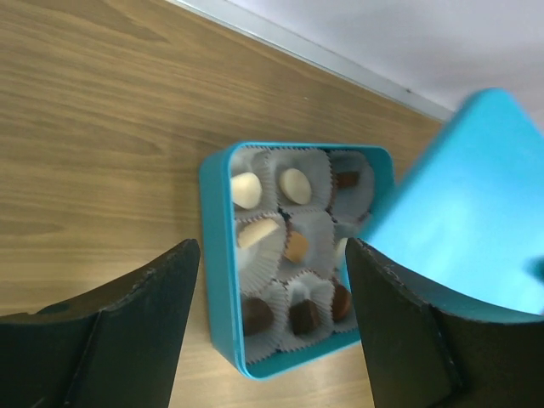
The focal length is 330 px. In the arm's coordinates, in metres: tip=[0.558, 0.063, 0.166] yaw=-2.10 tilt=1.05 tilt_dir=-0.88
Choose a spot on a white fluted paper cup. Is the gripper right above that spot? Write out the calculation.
White fluted paper cup: pixel (261, 344)
Going straight down, the gripper lands at: (178, 236)
Gap right in the image ≈ 0.070 m
Gap up in the image ≈ -0.096 m
Image right, in the arm's axes = (cos(yaw), sin(yaw)) = (cos(-2.10), sin(-2.10)) = (-0.505, -0.863)
Image up, in the arm's axes = (-sin(yaw), cos(yaw)) = (0.863, -0.505)
Move = gap right × image right + gap up × image up = 0.070 × (-0.505, -0.863) + (-0.096) × (0.863, -0.505) = (-0.118, -0.012) m
Goal = tip + move = (0.558, 0.063) + (-0.118, -0.012) = (0.440, 0.051) m
Distance to move = √((-0.118)² + (-0.012)²) = 0.119 m
Lined up (within 0.02 m)? 0.119 ≥ 0.02, so no
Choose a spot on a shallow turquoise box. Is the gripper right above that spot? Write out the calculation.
Shallow turquoise box: pixel (218, 207)
Going straight down, the gripper lands at: (178, 236)
Gap right in the image ≈ 0.020 m
Gap up in the image ≈ 0.022 m
Image right, in the arm's axes = (cos(yaw), sin(yaw)) = (cos(-2.10), sin(-2.10)) = (-0.505, -0.863)
Image up, in the arm's axes = (-sin(yaw), cos(yaw)) = (0.863, -0.505)
Move = gap right × image right + gap up × image up = 0.020 × (-0.505, -0.863) + 0.022 × (0.863, -0.505) = (0.009, -0.028) m
Goal = tip + move = (0.558, 0.063) + (0.009, -0.028) = (0.567, 0.035) m
Distance to move = √(0.009² + (-0.028)²) = 0.029 m
Lined up (within 0.02 m)? 0.029 ≥ 0.02, so no
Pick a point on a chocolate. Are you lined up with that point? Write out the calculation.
Chocolate: pixel (257, 316)
Going straight down, the gripper lands at: (178, 236)
Gap right in the image ≈ 0.066 m
Gap up in the image ≈ -0.071 m
Image right, in the arm's axes = (cos(yaw), sin(yaw)) = (cos(-2.10), sin(-2.10)) = (-0.505, -0.863)
Image up, in the arm's axes = (-sin(yaw), cos(yaw)) = (0.863, -0.505)
Move = gap right × image right + gap up × image up = 0.066 × (-0.505, -0.863) + (-0.071) × (0.863, -0.505) = (-0.095, -0.021) m
Goal = tip + move = (0.558, 0.063) + (-0.095, -0.021) = (0.463, 0.042) m
Distance to move = √((-0.095)² + (-0.021)²) = 0.097 m
Lined up (within 0.02 m)? 0.097 ≥ 0.02, so no
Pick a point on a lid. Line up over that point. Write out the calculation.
Lid: pixel (461, 223)
Going straight down, the gripper lands at: (178, 236)
Gap right in the image ≈ 0.176 m
Gap up in the image ≈ 0.009 m
Image right, in the arm's axes = (cos(yaw), sin(yaw)) = (cos(-2.10), sin(-2.10)) = (-0.505, -0.863)
Image up, in the arm's axes = (-sin(yaw), cos(yaw)) = (0.863, -0.505)
Move = gap right × image right + gap up × image up = 0.176 × (-0.505, -0.863) + 0.009 × (0.863, -0.505) = (-0.081, -0.156) m
Goal = tip + move = (0.558, 0.063) + (-0.081, -0.156) = (0.477, -0.093) m
Distance to move = √((-0.081)² + (-0.156)²) = 0.176 m
Lined up before moving (within 0.02 m)? 0.176 ≥ 0.02, so no
